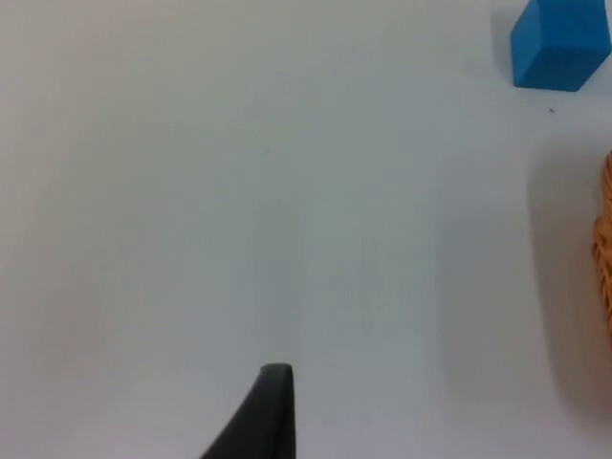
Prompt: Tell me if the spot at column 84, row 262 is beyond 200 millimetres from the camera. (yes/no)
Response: yes

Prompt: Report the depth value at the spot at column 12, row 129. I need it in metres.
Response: 0.392 metres.

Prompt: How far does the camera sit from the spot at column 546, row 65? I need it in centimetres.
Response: Its depth is about 40.9 centimetres.

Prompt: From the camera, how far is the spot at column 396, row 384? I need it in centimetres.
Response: The depth is 35.4 centimetres.

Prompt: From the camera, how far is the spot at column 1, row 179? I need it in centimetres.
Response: The spot at column 1, row 179 sits about 37.9 centimetres away.

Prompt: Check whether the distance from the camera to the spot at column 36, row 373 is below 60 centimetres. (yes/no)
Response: yes

